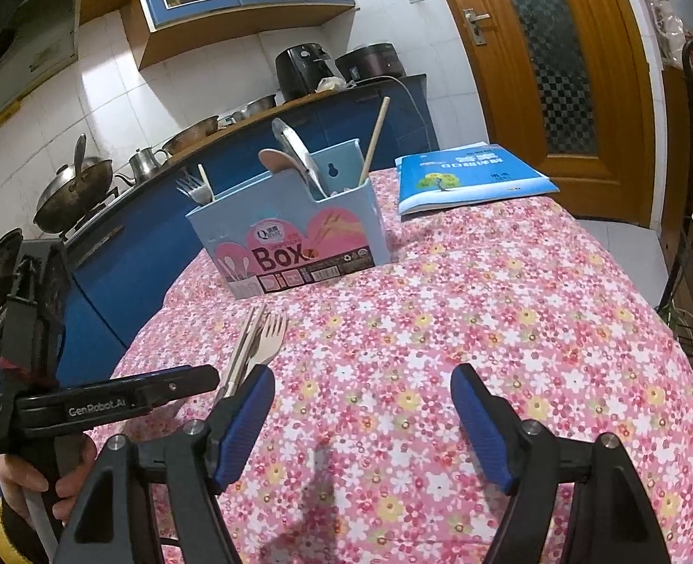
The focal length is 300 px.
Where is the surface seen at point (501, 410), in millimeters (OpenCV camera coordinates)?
(47, 40, 76)

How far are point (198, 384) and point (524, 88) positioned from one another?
4.674 feet

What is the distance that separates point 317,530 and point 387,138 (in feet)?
4.17

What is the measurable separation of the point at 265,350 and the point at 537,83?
1.39 m

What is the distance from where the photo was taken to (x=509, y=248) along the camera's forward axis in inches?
8.66

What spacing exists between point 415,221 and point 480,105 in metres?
1.30

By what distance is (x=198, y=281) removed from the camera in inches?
16.12

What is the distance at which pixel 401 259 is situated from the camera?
29.1 centimetres

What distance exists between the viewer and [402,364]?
0.17m

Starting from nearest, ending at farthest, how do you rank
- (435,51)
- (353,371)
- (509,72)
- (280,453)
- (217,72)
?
(280,453)
(353,371)
(509,72)
(217,72)
(435,51)

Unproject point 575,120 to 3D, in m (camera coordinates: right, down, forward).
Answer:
(0.972, -0.712, 0.846)

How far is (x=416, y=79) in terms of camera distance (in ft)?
3.99

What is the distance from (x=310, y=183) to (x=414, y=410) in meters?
0.23

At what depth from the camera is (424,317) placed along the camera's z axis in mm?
196

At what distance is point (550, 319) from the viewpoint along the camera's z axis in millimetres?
149

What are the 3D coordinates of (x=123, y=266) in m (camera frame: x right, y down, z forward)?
(-0.529, -0.042, 0.554)

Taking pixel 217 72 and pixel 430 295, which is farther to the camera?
pixel 217 72

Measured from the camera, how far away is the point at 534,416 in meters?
0.11

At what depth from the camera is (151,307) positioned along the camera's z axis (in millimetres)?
620

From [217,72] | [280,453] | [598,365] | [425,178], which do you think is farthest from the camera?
[217,72]

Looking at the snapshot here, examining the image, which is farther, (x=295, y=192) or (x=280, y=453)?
(x=295, y=192)

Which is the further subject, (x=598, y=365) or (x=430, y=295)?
(x=430, y=295)

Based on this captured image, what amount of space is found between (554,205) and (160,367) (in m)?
0.46
